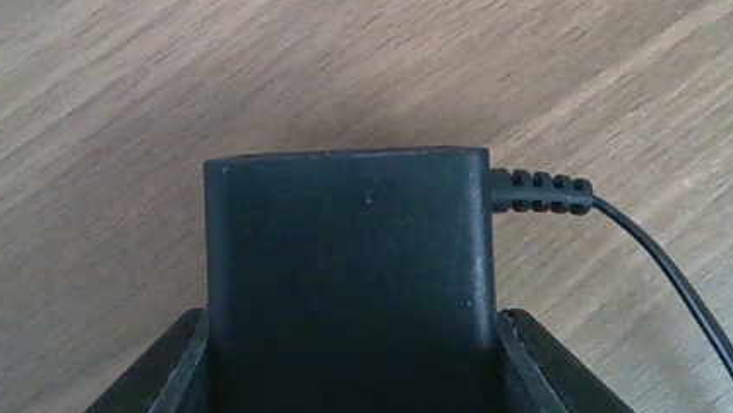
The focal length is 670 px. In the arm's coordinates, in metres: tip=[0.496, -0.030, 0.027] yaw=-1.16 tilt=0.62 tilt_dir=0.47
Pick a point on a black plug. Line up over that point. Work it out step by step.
Black plug: pixel (353, 295)
Spot straight below the gripper: (362, 352)
Offset right in the image ≈ 0.000 m
Offset up in the image ≈ 0.010 m
Image right, in the arm's axes = (cos(yaw), sin(yaw)) = (cos(-1.16), sin(-1.16)) = (0.399, -0.917)
Image up, in the arm's axes = (-sin(yaw), cos(yaw)) = (0.917, 0.399)
Move = offset right × image right + offset up × image up = 0.000 × (0.399, -0.917) + 0.010 × (0.917, 0.399) = (0.009, 0.004) m
Target = tip + move = (0.496, -0.030) + (0.009, 0.004) = (0.505, -0.026) m
Length of the move = √(0.009² + 0.004²) = 0.010 m
Already lined up (within 0.02 m)? 0.010 < 0.02, so yes
